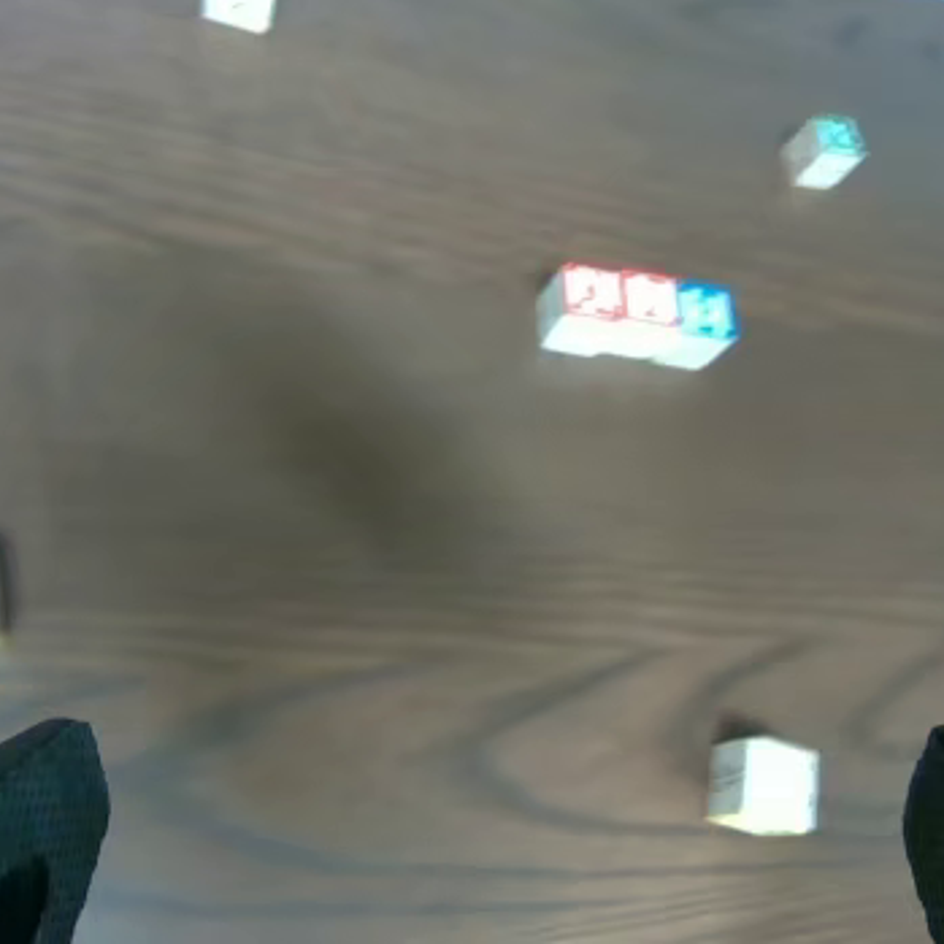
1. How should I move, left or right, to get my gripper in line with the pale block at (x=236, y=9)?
Left
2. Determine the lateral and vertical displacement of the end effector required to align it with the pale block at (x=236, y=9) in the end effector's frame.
0.130 metres left, then 0.082 metres up
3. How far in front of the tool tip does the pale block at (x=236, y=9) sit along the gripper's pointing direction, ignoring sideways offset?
About 0.415 metres
